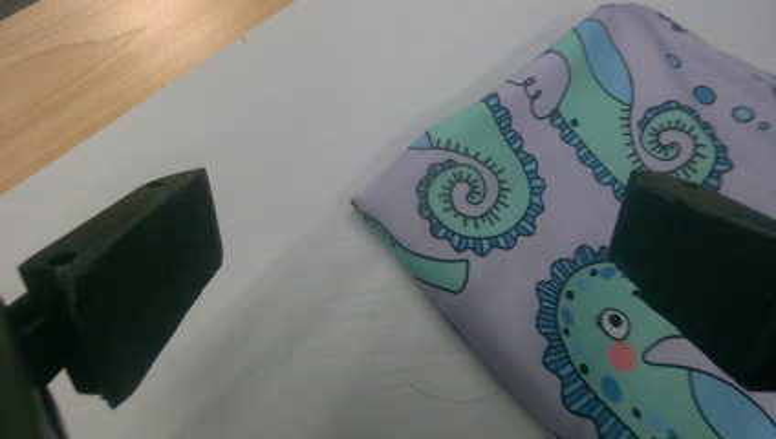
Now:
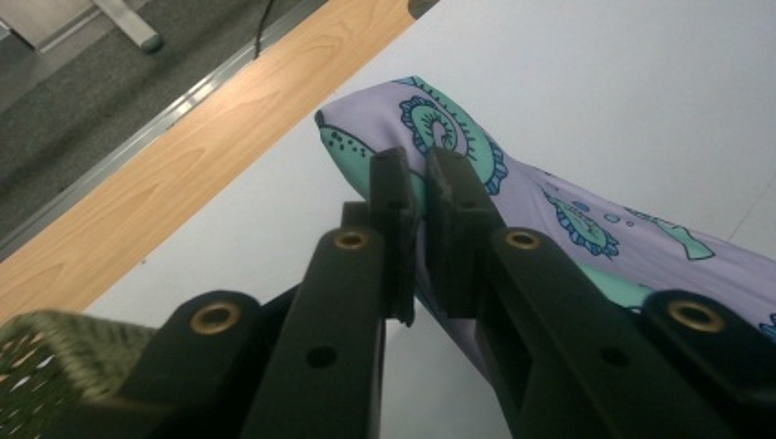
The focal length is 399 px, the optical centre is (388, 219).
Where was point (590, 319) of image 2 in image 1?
on the gripper
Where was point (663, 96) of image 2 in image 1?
out of view
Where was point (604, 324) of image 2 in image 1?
on the gripper
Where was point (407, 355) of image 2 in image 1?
out of view
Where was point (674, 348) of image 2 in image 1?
on the gripper
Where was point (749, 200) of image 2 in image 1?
out of view
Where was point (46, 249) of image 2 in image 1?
out of view
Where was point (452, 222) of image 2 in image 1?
moved
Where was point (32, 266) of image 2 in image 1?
out of view
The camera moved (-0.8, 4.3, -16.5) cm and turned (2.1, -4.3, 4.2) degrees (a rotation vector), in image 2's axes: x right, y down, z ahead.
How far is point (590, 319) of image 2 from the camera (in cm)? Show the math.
In image 1: it moves with the camera, so can't triangulate
Estimated depth ≈ 6.0 cm
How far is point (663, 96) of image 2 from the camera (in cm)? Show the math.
In image 1: out of view, so can't triangulate
Estimated depth ≈ 31.5 cm
